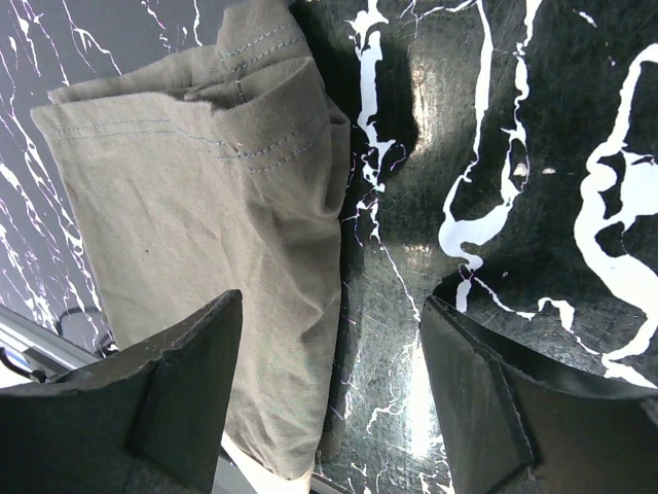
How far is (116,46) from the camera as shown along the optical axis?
18.1 centimetres

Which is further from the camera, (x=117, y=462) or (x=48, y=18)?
(x=48, y=18)

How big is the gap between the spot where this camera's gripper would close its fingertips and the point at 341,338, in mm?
42

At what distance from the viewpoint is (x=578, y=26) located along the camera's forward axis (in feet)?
0.308

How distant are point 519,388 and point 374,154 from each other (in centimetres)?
8.9

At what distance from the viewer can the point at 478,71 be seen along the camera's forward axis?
10.9cm

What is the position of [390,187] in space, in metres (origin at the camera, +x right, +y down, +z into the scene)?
(0.020, -0.022, 0.139)

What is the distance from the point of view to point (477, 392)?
0.297 ft

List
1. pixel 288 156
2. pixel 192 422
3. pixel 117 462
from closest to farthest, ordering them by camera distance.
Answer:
pixel 117 462 → pixel 192 422 → pixel 288 156

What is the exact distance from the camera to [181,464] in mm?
91

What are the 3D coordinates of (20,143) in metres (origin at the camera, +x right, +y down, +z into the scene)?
(-0.215, -0.074, 0.273)

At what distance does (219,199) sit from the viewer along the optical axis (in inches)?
6.80

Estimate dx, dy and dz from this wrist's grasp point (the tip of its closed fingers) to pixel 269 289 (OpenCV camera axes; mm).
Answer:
(-24, -4, 15)

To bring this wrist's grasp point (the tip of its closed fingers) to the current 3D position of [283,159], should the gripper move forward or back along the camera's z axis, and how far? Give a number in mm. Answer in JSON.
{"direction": "back", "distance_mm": 26}

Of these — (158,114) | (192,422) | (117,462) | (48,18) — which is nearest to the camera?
(117,462)

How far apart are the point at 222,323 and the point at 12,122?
9.97 inches

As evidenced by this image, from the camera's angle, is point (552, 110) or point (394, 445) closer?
point (552, 110)

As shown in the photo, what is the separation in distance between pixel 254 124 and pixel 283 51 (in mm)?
28

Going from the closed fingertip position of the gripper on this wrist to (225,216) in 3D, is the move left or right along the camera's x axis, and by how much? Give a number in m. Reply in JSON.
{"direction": "left", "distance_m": 0.045}

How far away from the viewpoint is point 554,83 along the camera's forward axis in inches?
3.98

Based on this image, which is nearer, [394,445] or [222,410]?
[222,410]

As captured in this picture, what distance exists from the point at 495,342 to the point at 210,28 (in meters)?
0.145

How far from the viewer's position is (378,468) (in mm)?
214

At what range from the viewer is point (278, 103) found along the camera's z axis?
0.113 meters

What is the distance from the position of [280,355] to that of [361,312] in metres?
0.043

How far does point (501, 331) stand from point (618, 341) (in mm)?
34

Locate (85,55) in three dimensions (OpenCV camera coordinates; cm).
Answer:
(-12.1, -9.6, 19.5)
